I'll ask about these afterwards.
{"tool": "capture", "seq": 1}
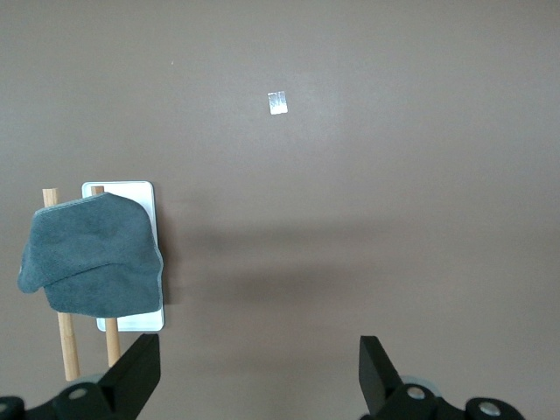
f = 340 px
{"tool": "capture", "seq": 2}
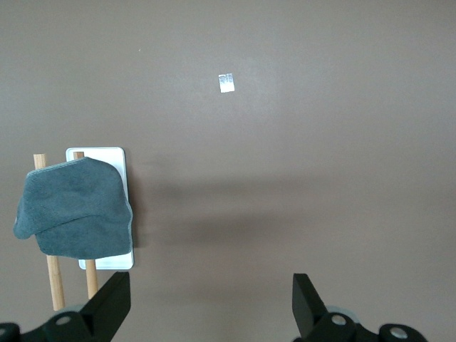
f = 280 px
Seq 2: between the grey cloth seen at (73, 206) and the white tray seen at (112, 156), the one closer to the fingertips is the grey cloth.
